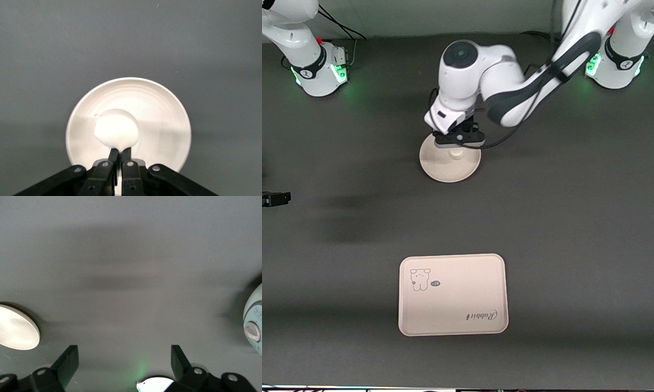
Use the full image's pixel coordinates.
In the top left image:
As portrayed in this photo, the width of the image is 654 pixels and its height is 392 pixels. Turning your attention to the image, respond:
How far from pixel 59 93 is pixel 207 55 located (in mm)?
257

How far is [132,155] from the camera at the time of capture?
6.38 inches

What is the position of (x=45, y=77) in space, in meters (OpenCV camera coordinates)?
(-0.141, -0.037, 0.255)

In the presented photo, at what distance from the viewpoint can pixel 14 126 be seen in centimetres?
26.2

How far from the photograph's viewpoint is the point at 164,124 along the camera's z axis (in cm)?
27.3

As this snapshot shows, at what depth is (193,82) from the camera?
0.903ft

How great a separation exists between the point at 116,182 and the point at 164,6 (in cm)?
26.2

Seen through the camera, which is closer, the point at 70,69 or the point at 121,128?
the point at 121,128

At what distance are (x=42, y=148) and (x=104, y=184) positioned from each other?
9.02 inches

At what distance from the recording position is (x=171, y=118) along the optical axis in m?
0.269

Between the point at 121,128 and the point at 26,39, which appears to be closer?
the point at 121,128

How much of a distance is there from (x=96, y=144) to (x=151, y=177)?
0.585ft

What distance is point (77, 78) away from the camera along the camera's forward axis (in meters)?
0.260

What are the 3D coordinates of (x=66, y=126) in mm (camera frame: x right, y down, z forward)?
(-112, 47, 268)

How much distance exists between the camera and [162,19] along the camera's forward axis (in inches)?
10.14

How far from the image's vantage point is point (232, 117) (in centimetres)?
28.9
